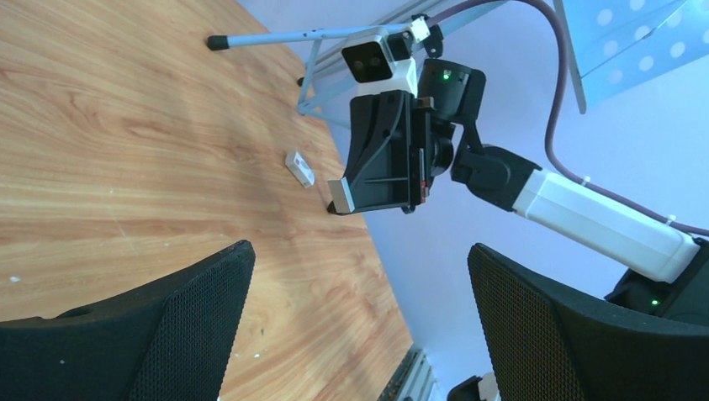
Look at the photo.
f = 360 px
Please tell me the depth of the surface at [238, 250] as seen from the camera. (in cm) Number only. 13
Out of the surface at [139, 43] and the surface at [450, 342], which is closer in? surface at [139, 43]
does the surface at [346, 30] exceed 20 centimeters in distance from the camera
Answer yes or no. Yes
Based on this photo, what's the distance between the surface at [346, 30] and the surface at [669, 300], in cm? Number only. 50
